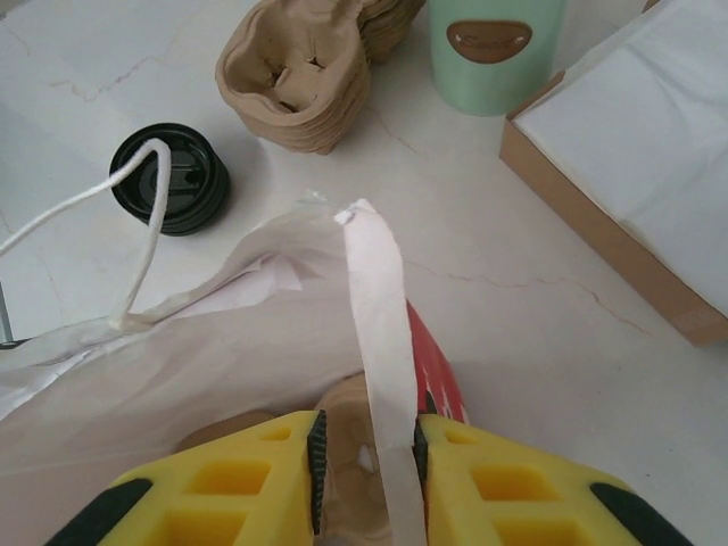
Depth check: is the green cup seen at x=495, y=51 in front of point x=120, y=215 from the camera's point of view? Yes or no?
Yes.
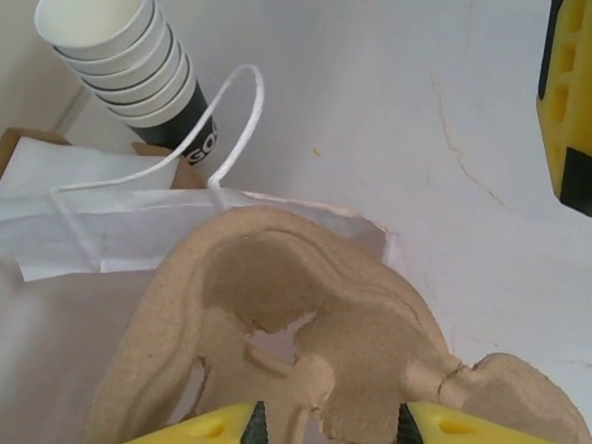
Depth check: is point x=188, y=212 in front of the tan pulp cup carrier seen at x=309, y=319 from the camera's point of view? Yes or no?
No.
